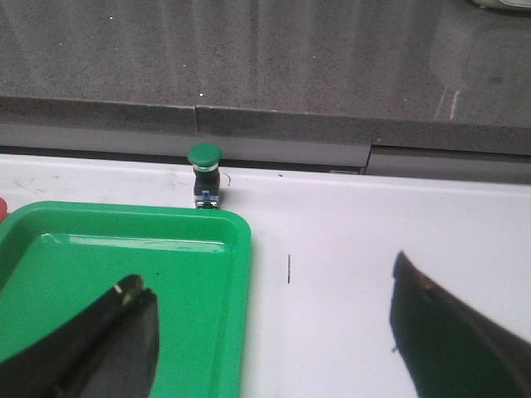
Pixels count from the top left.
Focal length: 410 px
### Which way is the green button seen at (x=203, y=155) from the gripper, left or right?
left

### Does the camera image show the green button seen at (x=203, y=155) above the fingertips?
yes

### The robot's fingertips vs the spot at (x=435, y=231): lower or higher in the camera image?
lower

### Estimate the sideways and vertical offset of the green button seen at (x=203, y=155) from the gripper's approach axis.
7.2 cm to the left and 5.3 cm down

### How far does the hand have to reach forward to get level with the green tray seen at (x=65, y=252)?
~28.8 cm

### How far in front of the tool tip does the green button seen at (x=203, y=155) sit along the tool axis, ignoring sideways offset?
~34.1 cm

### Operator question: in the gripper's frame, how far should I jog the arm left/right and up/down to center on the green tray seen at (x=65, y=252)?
21.6 cm to the left and 14.6 cm down

